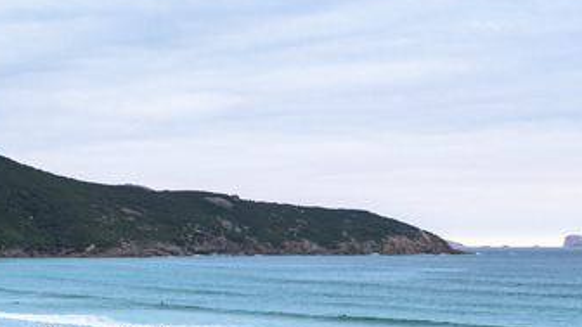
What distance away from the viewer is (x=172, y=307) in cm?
4615

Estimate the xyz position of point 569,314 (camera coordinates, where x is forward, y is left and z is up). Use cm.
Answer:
(4569, -1680, -927)

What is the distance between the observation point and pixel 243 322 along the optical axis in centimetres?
3901

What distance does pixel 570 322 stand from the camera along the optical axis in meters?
41.2

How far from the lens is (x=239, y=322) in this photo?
39.1 m

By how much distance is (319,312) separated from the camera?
145 feet

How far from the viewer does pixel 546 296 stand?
57938 mm

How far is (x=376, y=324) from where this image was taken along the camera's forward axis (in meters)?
39.6

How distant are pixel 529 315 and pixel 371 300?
12.7 metres

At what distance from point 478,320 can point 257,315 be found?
12.4 meters

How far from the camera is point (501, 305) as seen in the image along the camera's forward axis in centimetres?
5078

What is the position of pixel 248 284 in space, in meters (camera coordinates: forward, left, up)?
(68.36, 4.00, -11.39)

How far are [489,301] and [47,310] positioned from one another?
30576mm

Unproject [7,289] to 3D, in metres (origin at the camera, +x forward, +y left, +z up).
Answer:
(55.75, 22.08, -9.85)

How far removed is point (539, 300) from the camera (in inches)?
2160

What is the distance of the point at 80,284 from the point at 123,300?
16.5 meters

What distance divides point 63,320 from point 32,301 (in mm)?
11524
